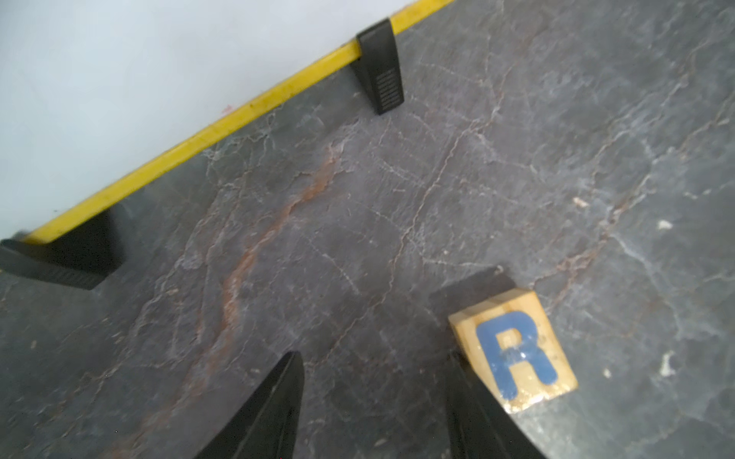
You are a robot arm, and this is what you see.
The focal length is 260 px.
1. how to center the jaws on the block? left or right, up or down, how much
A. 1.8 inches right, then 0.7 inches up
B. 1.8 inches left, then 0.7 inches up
A
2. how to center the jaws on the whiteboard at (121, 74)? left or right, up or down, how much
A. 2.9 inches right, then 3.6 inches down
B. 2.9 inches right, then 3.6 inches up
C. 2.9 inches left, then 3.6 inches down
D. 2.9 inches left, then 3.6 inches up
D
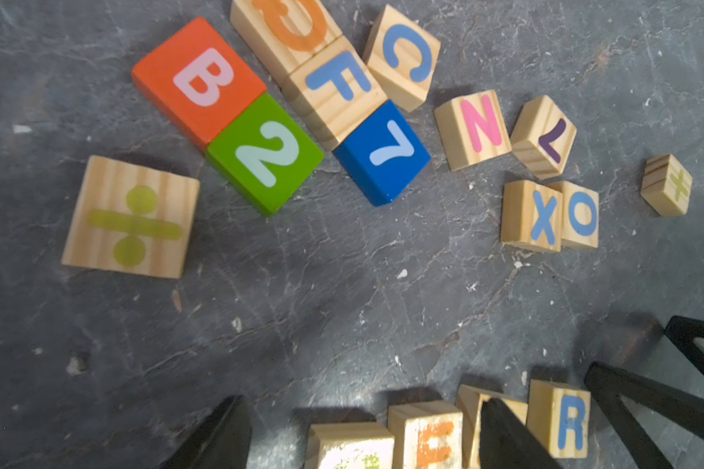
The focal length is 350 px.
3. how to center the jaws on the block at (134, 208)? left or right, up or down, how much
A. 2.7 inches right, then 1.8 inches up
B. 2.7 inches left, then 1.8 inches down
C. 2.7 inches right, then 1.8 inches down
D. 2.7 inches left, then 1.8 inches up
D
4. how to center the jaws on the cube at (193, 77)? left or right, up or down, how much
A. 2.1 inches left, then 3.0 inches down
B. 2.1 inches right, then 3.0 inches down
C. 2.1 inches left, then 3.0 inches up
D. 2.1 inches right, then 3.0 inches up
C
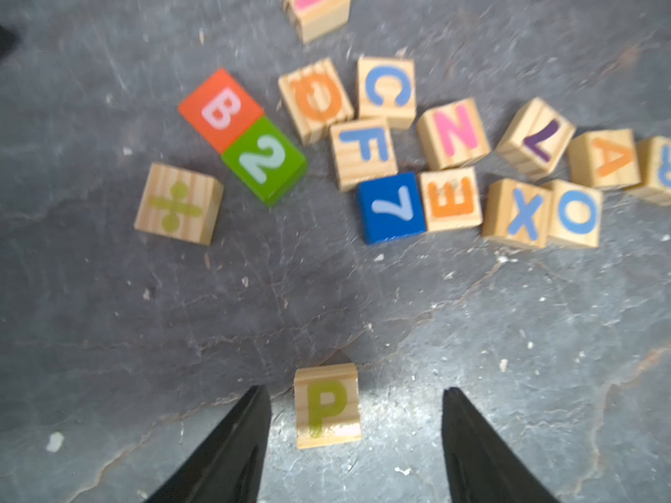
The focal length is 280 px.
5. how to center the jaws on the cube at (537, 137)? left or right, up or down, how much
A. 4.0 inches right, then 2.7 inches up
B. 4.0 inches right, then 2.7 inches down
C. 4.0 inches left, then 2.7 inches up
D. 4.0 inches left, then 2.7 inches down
A
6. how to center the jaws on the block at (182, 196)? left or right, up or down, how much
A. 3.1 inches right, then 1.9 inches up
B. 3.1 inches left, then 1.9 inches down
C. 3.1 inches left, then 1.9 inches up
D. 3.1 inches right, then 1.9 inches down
C
